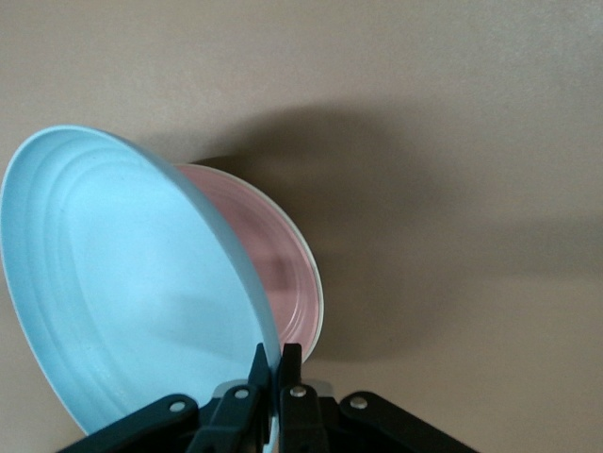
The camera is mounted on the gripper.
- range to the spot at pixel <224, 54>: 246 mm
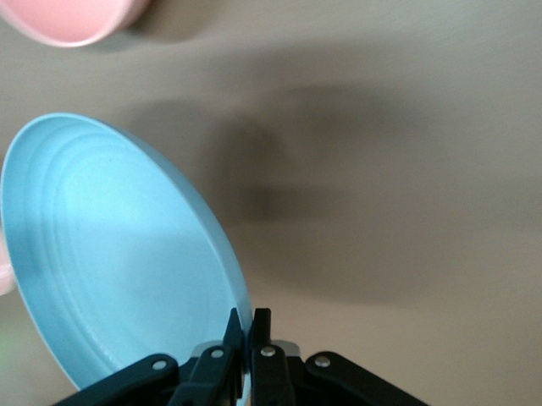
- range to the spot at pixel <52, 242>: 220 mm
